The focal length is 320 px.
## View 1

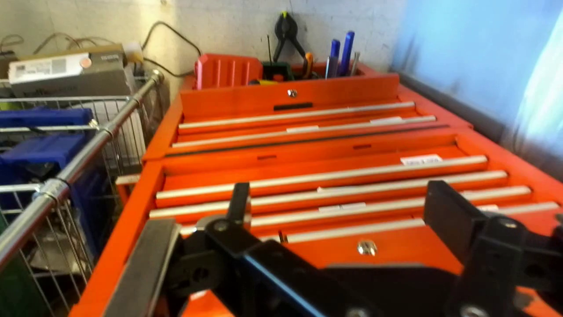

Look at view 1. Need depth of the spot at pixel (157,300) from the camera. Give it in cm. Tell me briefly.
It's about 8.3 centimeters away.

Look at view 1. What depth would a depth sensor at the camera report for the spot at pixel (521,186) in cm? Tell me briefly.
It's about 49.7 centimeters away.

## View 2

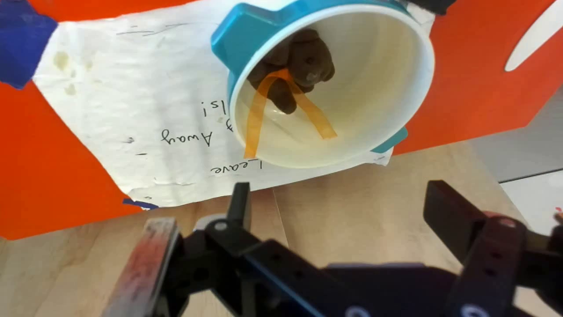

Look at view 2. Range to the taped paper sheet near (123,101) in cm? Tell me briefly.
Approximately 23.8 centimeters.

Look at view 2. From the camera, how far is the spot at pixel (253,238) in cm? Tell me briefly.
It's 10.8 centimeters away.

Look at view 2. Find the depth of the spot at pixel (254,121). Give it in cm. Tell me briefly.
Looks like 22.0 centimeters.

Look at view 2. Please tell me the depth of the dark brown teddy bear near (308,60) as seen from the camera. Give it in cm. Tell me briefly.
Estimated at 21.2 centimeters.

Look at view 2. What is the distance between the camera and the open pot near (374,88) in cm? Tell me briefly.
The open pot near (374,88) sits about 23.6 centimeters away.

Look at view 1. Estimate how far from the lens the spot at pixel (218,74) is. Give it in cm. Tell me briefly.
108.1 centimeters from the camera.

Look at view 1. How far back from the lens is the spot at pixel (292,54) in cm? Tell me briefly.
Looks like 129.6 centimeters.

